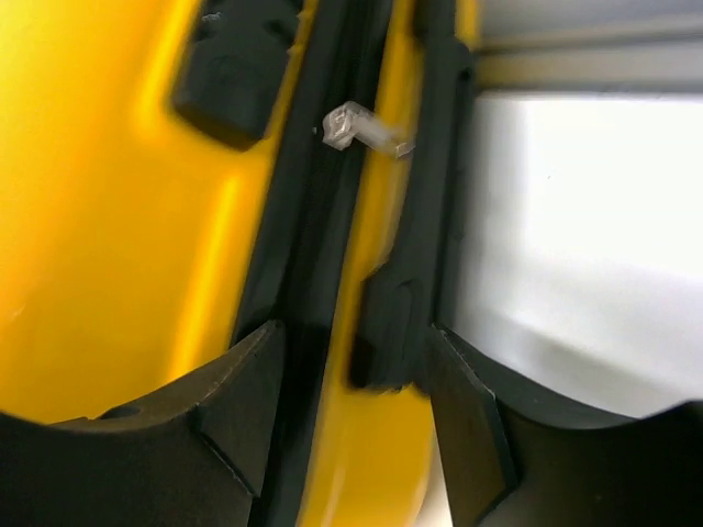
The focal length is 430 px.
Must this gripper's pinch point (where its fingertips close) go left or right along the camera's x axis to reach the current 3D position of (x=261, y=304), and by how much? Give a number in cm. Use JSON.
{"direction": "left", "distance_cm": 2.9}

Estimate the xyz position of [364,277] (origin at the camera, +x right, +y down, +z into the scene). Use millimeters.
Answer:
(2, 3, 168)

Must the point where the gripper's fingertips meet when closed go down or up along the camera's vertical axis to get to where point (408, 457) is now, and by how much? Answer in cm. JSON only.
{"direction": "down", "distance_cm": 5.5}

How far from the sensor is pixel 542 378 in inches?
8.17

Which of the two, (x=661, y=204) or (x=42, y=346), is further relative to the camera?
(x=661, y=204)

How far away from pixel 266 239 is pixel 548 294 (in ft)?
0.489

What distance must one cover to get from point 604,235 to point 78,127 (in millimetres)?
218

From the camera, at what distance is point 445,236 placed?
189 millimetres

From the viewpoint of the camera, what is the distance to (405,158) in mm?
183

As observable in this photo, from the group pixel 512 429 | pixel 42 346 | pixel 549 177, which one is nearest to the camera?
pixel 512 429

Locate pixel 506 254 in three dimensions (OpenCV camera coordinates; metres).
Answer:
(0.083, -0.008, 0.244)

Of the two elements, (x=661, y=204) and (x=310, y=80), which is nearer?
(x=310, y=80)

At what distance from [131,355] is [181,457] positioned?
0.066 metres

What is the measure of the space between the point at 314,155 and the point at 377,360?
7.8 cm

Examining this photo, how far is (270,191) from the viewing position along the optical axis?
14.7cm

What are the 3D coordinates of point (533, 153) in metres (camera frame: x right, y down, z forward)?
(0.102, -0.068, 0.253)

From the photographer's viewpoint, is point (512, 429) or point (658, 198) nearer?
point (512, 429)

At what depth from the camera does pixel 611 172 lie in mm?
216

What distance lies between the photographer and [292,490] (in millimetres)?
136

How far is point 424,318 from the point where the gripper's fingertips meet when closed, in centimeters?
3.5

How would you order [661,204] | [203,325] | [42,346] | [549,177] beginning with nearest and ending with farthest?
[42,346] < [203,325] < [661,204] < [549,177]

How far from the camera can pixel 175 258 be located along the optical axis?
0.131 metres

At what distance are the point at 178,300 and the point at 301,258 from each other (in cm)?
4.2

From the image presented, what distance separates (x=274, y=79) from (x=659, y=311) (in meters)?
0.181

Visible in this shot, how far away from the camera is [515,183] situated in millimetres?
255

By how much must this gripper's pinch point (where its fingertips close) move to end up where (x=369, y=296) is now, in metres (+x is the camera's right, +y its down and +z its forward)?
(0.007, -0.011, 0.014)

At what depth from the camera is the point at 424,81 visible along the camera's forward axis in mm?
196
